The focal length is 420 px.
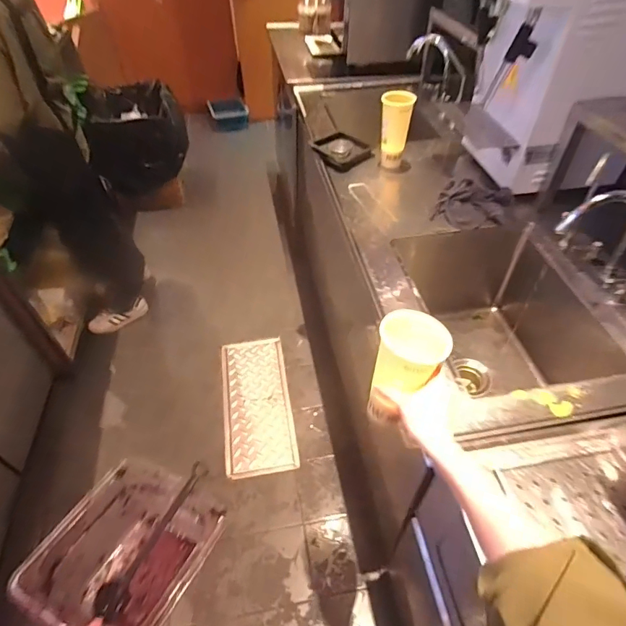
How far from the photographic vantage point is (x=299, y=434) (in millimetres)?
1515

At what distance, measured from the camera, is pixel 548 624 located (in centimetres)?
31.2

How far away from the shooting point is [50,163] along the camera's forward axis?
1.475m

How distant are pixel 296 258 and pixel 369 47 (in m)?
0.962

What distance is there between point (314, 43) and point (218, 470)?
1611 mm

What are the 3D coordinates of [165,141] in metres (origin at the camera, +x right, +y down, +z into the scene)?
(-0.773, -0.902, 2.229)

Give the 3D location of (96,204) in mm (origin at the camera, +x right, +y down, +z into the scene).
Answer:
(-848, -423, 1661)

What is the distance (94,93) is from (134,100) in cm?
19.1

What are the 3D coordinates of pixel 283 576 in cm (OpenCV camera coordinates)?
(-8.5, 74.3, 119.6)

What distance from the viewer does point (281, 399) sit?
1.617 meters

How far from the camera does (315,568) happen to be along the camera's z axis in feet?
4.021

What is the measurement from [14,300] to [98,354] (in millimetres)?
411

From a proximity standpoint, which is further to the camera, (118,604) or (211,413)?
(211,413)

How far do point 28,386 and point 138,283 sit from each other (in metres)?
0.622

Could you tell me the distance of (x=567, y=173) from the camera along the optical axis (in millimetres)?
980

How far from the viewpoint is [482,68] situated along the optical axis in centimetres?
104.7

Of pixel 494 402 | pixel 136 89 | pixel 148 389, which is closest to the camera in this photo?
pixel 494 402

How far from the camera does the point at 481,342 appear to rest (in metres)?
1.166

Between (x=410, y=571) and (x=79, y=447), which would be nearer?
(x=410, y=571)

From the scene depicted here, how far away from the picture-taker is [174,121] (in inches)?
85.86

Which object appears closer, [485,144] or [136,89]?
[485,144]

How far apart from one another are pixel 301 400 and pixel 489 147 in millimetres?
1043

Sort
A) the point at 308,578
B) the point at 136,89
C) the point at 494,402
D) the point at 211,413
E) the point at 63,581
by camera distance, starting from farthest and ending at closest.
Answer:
the point at 136,89 → the point at 211,413 → the point at 308,578 → the point at 494,402 → the point at 63,581
